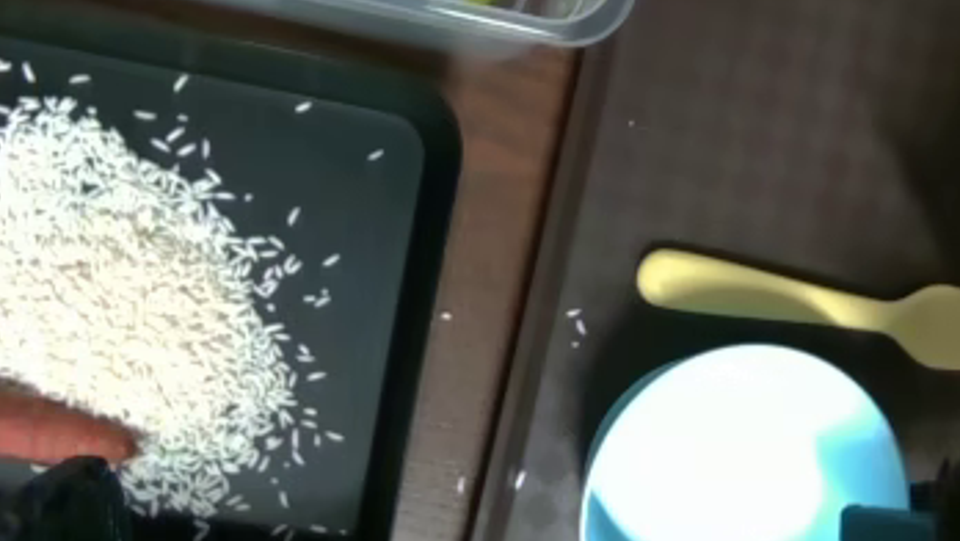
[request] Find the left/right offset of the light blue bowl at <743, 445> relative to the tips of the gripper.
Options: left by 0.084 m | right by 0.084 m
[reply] right by 0.084 m
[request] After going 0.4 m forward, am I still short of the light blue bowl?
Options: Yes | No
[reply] No
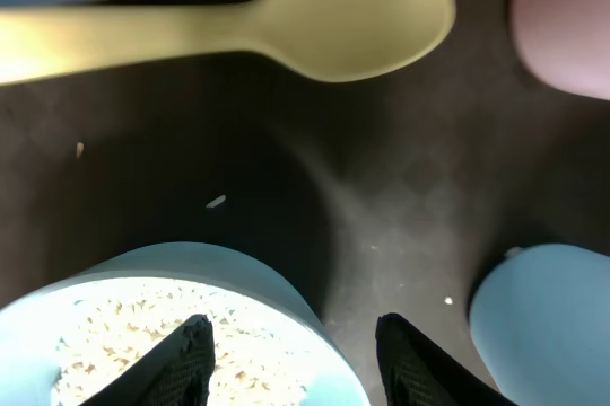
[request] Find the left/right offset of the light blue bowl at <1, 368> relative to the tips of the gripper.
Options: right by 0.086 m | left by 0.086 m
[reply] left by 0.086 m
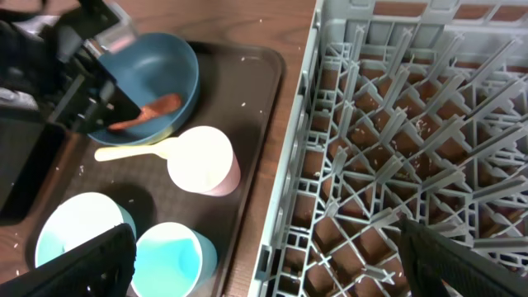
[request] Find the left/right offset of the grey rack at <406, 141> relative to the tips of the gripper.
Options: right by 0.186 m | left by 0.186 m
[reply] right by 0.186 m
